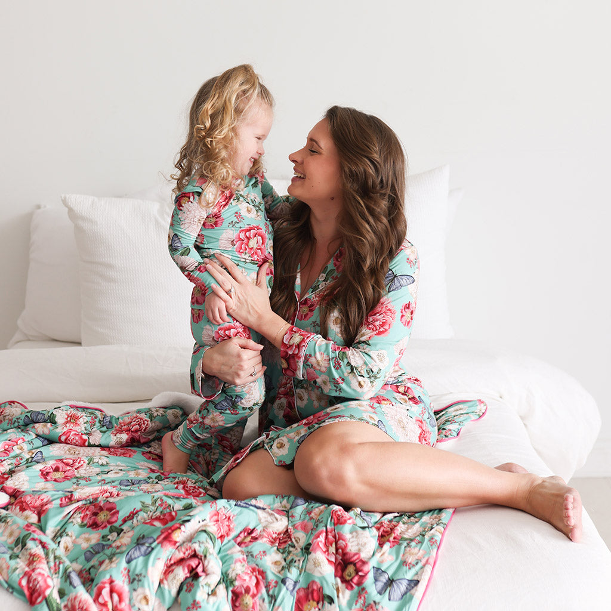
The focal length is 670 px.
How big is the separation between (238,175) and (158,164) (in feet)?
4.20

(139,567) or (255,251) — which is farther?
(255,251)

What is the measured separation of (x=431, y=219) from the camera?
102 inches

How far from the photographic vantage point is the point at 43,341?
2672 mm

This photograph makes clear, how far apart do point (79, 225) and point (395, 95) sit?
1355 mm

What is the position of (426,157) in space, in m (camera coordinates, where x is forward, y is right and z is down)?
(2.83, 0.51, -0.62)

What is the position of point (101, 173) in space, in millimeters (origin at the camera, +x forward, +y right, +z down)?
(2830, -855, -552)

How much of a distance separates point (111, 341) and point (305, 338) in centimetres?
111

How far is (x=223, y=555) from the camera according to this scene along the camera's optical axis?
112 centimetres

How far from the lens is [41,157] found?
281 cm

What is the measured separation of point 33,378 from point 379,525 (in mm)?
1231

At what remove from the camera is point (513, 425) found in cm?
187

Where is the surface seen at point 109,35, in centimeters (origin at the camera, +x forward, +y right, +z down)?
(270, -78, -108)

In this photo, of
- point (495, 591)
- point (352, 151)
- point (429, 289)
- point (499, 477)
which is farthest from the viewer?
point (429, 289)

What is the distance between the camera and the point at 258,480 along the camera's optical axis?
55.4 inches

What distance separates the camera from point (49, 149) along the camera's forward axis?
2805mm

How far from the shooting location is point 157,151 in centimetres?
281

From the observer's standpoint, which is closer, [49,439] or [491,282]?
[49,439]

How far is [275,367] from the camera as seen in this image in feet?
5.60

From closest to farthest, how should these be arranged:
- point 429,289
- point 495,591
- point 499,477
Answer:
point 495,591, point 499,477, point 429,289

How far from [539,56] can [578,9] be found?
228mm

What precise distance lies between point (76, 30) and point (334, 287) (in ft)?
5.91

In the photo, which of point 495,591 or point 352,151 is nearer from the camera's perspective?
point 495,591
